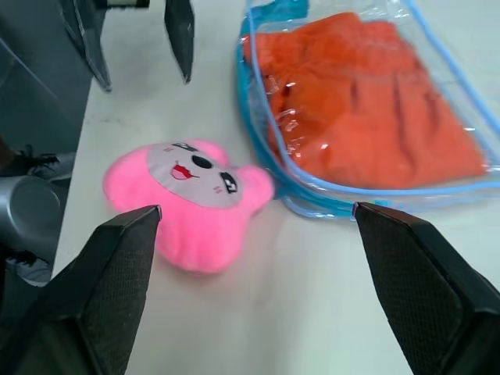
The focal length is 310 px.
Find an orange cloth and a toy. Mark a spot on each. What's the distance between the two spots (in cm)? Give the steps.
Orange cloth: pixel (365, 121), depth ≈ 24.5 cm
Toy: pixel (207, 198), depth ≈ 17.5 cm
Difference in the image plane ≈ 13.1 cm
Depth difference = 24.5 - 17.5 = 7.0 cm
Distance = sqrt(difference in the image plane^2 + depth difference^2) = sqrt(13.1^2 + 7.0^2) = 14.9 cm
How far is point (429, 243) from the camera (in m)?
0.068
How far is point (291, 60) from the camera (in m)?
0.295
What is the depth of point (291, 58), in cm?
29.8
